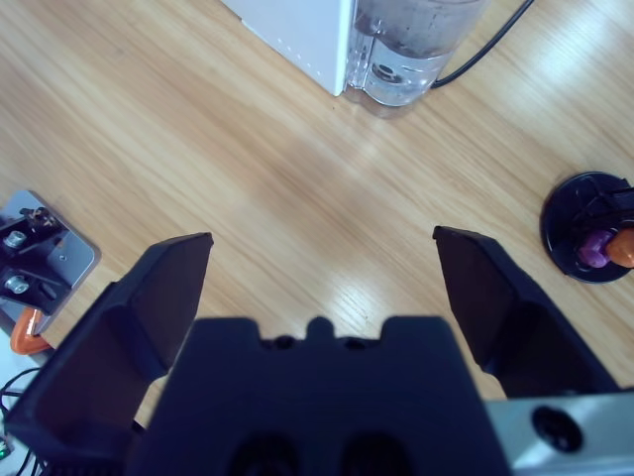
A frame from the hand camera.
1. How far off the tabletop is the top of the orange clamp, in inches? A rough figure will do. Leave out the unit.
1
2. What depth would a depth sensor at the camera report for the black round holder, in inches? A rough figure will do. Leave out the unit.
11
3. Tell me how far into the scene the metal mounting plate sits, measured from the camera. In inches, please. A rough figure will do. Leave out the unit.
11
